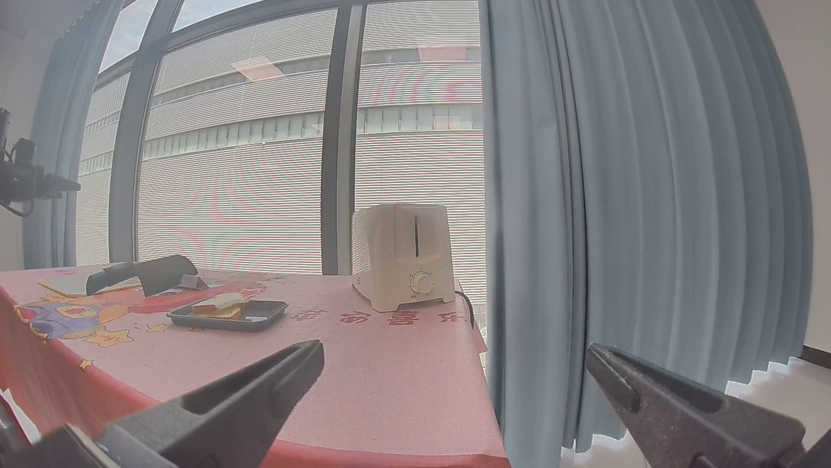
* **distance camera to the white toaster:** 0.42 metres.
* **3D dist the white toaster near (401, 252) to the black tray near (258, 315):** 0.23 metres.
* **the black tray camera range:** 0.34 metres.
